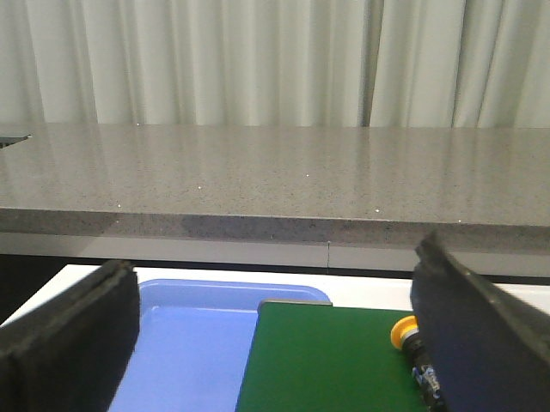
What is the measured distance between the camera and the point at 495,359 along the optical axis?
0.08 meters

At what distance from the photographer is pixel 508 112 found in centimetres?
112.5

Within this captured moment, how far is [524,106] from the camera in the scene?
3.669 ft

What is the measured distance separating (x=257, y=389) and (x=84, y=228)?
426mm

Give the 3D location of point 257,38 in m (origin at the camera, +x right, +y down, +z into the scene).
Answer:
(-0.047, -0.381, 1.081)

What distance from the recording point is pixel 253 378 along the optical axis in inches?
14.33

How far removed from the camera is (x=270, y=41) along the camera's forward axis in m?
1.09

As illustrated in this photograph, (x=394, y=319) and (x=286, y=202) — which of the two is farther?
(x=286, y=202)

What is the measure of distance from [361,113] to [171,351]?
830mm

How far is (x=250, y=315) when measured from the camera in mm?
548

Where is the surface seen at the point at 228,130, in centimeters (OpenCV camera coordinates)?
(-12.8, -15.4, 113.5)

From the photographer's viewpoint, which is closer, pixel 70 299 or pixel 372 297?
pixel 70 299

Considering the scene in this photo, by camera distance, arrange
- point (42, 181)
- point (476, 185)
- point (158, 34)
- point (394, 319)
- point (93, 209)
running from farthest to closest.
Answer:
point (158, 34), point (42, 181), point (476, 185), point (93, 209), point (394, 319)

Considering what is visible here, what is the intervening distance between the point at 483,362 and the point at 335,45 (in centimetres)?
109.0

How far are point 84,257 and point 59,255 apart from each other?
4.2 centimetres

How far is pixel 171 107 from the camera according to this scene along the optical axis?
1.19 metres

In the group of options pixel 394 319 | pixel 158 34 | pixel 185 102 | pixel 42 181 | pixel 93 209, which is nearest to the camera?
pixel 394 319

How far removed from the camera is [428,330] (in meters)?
0.10

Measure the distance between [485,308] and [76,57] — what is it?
1.29 m

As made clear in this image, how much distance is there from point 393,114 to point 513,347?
1120 millimetres

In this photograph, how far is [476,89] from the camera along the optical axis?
42.43 inches

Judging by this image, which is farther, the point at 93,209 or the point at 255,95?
the point at 255,95

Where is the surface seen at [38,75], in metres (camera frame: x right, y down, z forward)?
(-0.658, -0.310, 1.178)
